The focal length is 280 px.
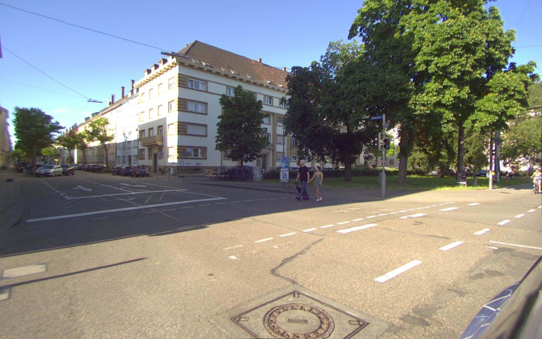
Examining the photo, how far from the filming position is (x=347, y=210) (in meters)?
9.37

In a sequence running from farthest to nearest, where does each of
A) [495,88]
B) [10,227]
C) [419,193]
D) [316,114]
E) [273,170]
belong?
[273,170] → [316,114] → [495,88] → [419,193] → [10,227]

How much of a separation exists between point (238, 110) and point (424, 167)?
36068 millimetres

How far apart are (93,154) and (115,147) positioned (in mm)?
22859

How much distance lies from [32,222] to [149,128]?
40.3 metres

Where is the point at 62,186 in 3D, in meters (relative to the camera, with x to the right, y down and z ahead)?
(-14.17, 1.38, 19.37)

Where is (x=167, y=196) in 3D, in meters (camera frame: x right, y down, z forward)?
(-4.68, 1.38, 13.10)

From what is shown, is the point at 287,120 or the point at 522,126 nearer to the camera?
the point at 287,120

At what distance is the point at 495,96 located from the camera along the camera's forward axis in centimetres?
1567

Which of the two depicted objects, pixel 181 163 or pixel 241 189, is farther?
pixel 181 163

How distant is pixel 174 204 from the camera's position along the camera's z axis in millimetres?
10722

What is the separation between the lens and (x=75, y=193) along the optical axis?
15544mm

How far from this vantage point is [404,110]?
15.8 metres

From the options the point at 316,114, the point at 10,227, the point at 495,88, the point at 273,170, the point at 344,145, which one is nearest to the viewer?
the point at 10,227

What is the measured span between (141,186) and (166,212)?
10889mm

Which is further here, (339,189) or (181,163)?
(181,163)

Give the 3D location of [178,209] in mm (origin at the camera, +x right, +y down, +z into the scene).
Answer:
(-3066, 1430, 9633)

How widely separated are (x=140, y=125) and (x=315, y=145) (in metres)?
36.3

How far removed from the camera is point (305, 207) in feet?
32.4

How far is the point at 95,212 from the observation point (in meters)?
9.33

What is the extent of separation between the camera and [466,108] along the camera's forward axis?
16885mm

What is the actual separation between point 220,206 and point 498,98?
16.7 m

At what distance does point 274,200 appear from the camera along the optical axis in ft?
37.8
